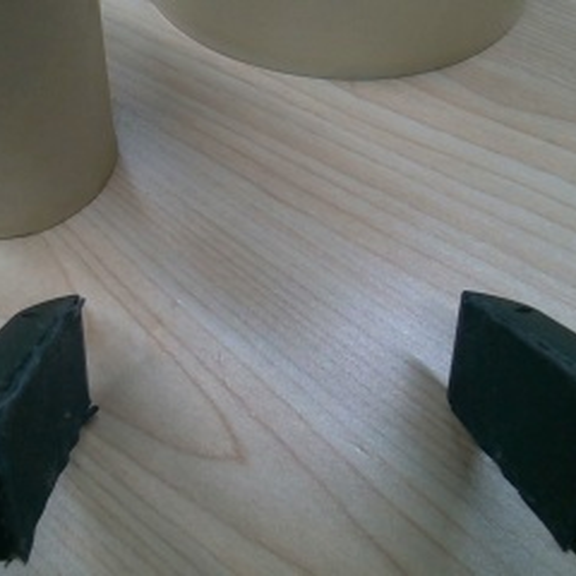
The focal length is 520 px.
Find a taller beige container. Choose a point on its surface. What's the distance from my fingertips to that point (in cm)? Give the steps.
Where the fingertips would meet: pixel (265, 328), depth ≈ 11.2 cm
Taller beige container: pixel (330, 39), depth ≈ 13.9 cm
Forward = object depth − fingertip depth = 13.9 − 11.2 = 2.7 cm
Right of the fingertips ≈ 2.0 cm
Down from the fingertips ≈ -7.5 cm
Total distance = √(forward² + right² + down²) = √(2.7² + 2.0² + (-7.5)²) = 8.2 cm
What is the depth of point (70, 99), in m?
0.102
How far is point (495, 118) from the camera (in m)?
0.142
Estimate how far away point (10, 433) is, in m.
0.062
